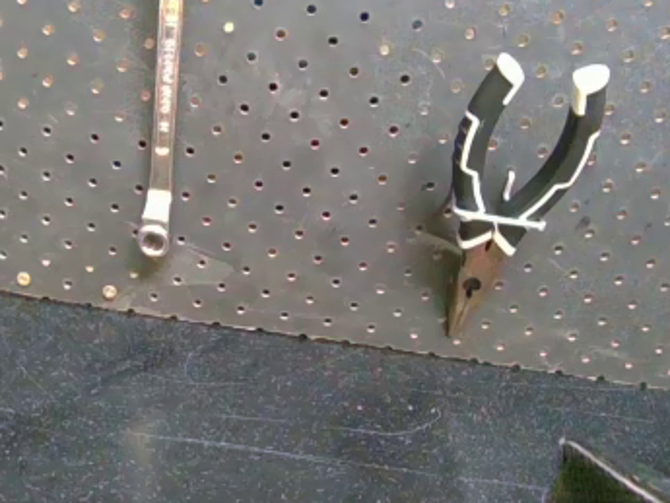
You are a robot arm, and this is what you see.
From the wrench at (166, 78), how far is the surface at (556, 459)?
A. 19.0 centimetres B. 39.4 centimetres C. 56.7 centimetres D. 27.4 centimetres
D.
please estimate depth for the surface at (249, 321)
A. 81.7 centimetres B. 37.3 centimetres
B.
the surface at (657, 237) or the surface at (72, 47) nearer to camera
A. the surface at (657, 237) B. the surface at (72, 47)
B.
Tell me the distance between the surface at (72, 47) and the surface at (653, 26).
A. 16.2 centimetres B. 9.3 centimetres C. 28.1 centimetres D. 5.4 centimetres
C.
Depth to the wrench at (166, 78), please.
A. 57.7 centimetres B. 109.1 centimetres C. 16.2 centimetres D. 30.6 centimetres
D.
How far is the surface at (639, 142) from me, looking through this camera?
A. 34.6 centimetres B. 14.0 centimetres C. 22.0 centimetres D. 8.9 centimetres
A.
